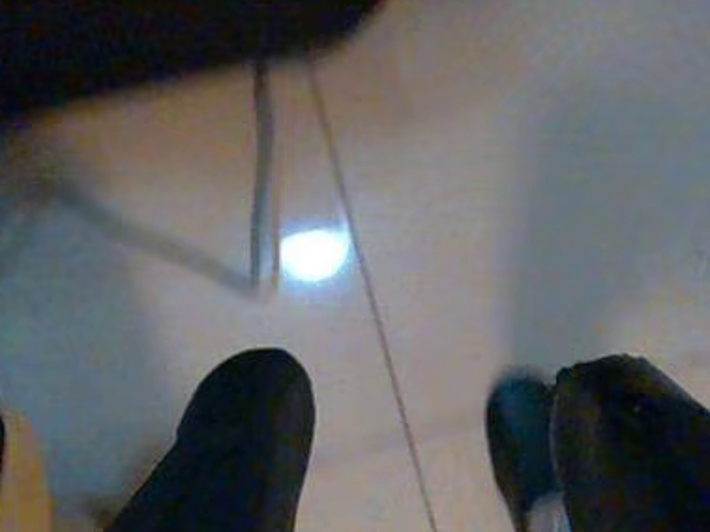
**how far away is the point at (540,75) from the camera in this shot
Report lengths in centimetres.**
63 centimetres

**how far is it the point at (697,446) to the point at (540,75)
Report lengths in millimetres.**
597 millimetres

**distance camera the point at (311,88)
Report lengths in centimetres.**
65 centimetres

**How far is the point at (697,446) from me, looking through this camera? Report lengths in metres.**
0.07 metres

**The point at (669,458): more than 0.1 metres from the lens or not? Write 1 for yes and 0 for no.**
0

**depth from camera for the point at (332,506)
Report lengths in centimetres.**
63 centimetres

